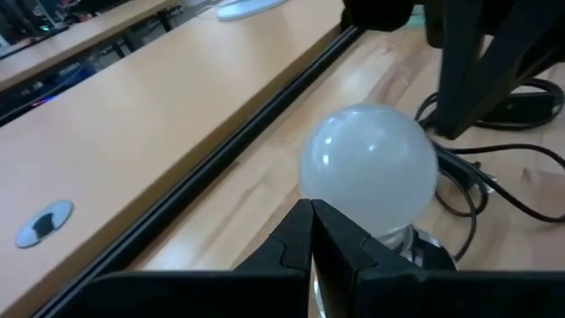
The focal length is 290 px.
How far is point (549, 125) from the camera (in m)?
0.271
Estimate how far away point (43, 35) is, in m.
1.807
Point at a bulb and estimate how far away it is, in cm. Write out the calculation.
Position in the image: (369, 159)
Endpoints: (314, 131), (430, 200)
Apparent size = √((430 - 314)² + (200 - 131)²) = 135 px
Real size ≈ 5.6 cm
Depth = focal length · real size / apparent size = 290 · 5.6 / 135 = 12.0 cm
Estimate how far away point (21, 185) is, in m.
0.476
